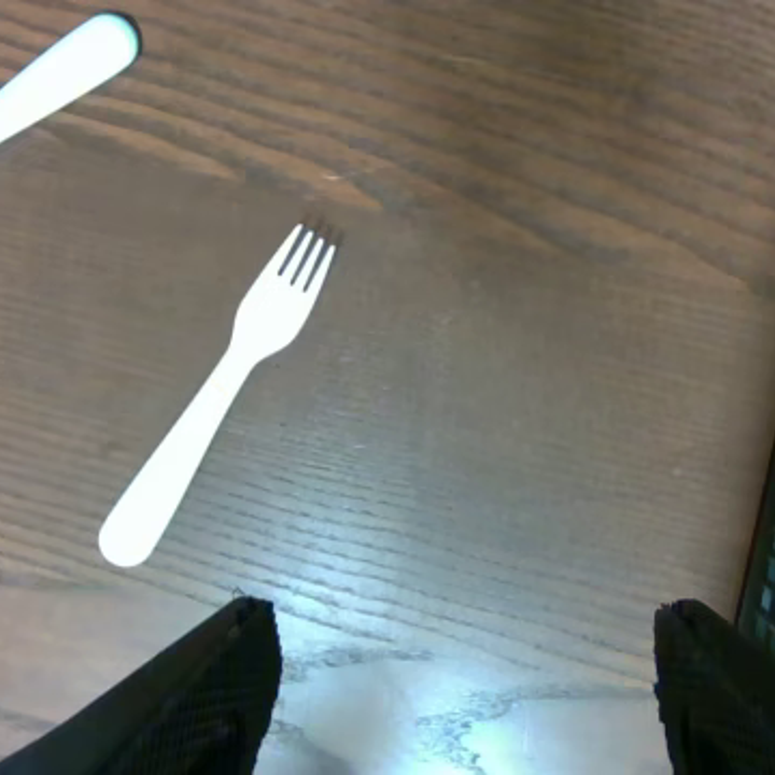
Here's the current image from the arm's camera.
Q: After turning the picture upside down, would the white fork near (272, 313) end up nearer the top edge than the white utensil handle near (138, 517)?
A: no
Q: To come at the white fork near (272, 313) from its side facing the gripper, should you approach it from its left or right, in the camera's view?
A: right
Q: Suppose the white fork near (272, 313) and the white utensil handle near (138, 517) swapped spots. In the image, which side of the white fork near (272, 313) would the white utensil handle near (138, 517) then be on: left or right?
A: right
